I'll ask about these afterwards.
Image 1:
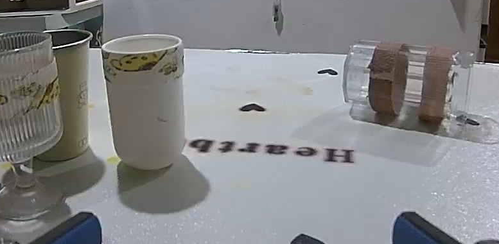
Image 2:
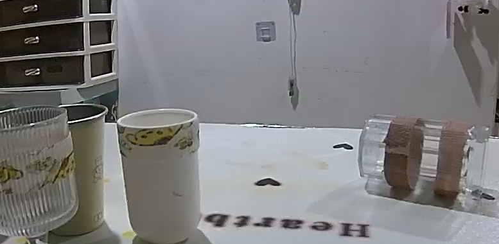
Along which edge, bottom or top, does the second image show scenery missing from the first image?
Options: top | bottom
top

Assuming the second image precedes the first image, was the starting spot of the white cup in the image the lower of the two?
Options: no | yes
yes

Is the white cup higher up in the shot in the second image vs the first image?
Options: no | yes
no

